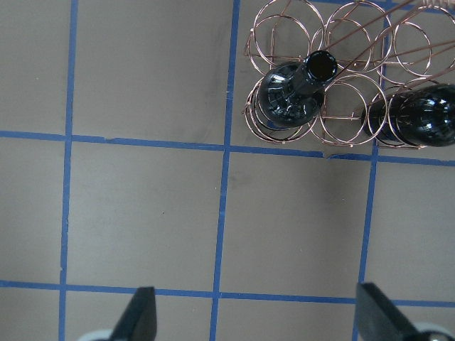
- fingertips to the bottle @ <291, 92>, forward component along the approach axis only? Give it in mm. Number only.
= 181
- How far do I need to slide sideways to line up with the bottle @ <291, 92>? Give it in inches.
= right: 2.0
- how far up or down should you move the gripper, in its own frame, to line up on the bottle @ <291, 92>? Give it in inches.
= up: 4.7
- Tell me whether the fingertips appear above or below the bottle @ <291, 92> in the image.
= below
